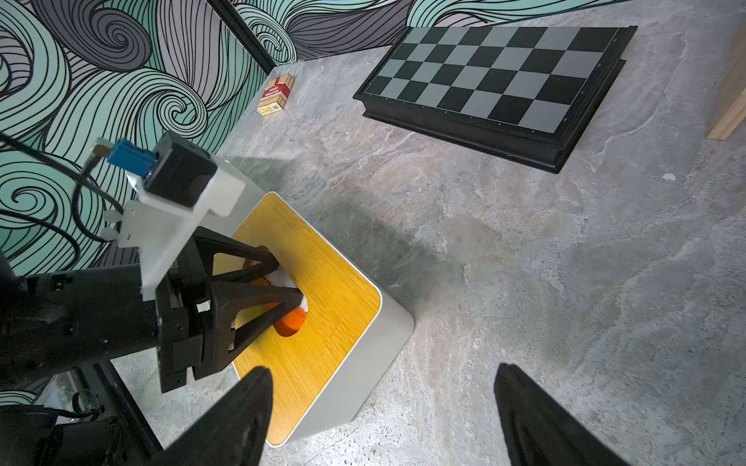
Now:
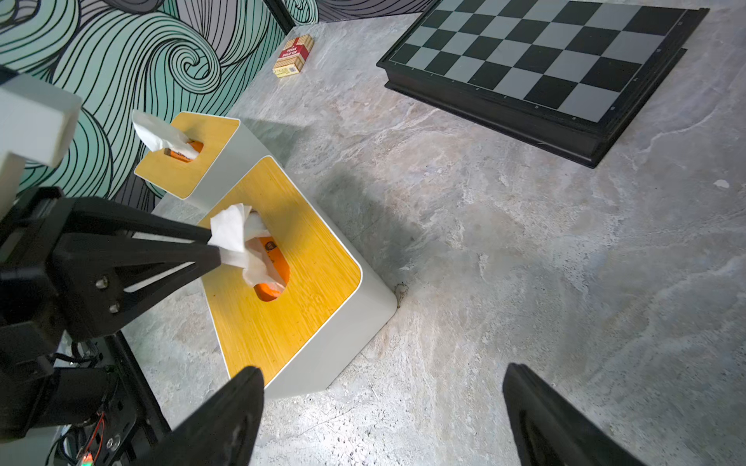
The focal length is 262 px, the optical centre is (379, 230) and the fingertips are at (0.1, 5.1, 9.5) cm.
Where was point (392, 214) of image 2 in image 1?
[379, 235]
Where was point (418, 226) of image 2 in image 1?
[404, 243]
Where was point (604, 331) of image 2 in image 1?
[582, 323]
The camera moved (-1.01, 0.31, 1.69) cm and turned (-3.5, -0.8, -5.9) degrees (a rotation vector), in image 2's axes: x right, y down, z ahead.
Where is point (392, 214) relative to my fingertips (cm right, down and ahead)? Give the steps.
In image 1: (379, 235)
Lens distortion: small
Corrected for the turn = (379, 235) rotated by (3.5, 0.8, 5.9) degrees = (383, 219)
Disparity in x = 383 − 392 = -9 px, too small to triangulate
Depth ≈ 31.4 cm
Right of the camera ≈ 1.6 cm
Down from the camera ≈ -1.7 cm
Offset = (right, down, depth) − fingertips = (1.6, -1.7, 31.4) − (0.1, 5.1, 9.5) = (1.5, -6.8, 21.9) cm
Between the fingers? no
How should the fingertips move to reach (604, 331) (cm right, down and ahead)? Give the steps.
In image 1: (582, 323)
Lens distortion: small
Corrected for the turn = (582, 323) rotated by (3.5, 0.8, 5.9) degrees = (574, 326)
Disparity in x = 574 − 604 = -30 px
Pixels from centre = 574 − 379 = 195 px
Depth = (focal length × move right − pixels from centre × move ahead) / disparity = (262 × (-1.01) − 195 × 1.69) / (-30) = (-264.62 − 329.55) / (-30) = -594.17 / (-30) = 19.8 cm
Right of the camera ≈ 17.0 cm
Down from the camera ≈ 7.2 cm
Offset = (right, down, depth) − fingertips = (17.0, 7.2, 19.8) − (0.1, 5.1, 9.5) = (16.9, 2.1, 10.3) cm
Between the fingers? no
